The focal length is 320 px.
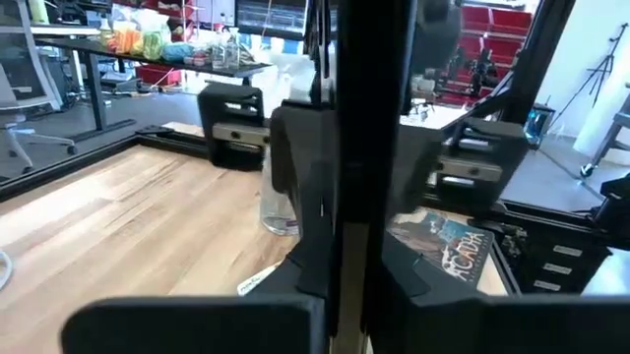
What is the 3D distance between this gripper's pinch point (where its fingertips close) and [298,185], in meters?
0.04

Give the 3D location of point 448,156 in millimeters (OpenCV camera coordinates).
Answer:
(76, -14, 185)

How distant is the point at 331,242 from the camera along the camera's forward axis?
84 mm

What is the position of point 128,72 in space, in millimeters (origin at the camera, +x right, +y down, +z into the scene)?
(-2620, -1495, 4379)

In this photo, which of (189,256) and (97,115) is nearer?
(189,256)

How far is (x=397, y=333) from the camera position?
2.69 inches

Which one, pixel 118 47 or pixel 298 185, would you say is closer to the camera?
pixel 298 185

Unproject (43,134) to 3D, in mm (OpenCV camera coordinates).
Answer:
(-2305, -386, 2655)

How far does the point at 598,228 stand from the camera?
576mm

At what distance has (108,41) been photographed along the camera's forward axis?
7.639 feet

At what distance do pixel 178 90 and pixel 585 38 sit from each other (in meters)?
5.12

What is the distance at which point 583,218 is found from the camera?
23.39 inches

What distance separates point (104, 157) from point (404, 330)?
721 millimetres

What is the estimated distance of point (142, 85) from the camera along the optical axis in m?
4.32

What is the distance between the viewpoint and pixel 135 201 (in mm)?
511

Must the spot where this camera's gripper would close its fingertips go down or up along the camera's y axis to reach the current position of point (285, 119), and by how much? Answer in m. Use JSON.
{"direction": "up", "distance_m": 0.051}

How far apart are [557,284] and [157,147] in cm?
87.8

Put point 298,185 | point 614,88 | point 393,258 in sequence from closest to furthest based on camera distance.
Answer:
1. point 393,258
2. point 298,185
3. point 614,88

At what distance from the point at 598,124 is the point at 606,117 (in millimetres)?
113

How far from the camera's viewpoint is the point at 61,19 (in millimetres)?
3211

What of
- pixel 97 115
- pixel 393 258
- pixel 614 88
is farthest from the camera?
pixel 614 88

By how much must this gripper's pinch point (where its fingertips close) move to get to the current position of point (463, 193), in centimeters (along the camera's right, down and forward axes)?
(8.1, -1.1, 8.9)

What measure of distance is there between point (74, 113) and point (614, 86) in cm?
580.8

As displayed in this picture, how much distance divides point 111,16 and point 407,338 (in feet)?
9.43

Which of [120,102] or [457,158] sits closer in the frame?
[457,158]

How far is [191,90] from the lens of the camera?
14.996 ft

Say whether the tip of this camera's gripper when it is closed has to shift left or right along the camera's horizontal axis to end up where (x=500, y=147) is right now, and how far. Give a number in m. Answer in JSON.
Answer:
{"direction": "right", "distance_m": 0.091}
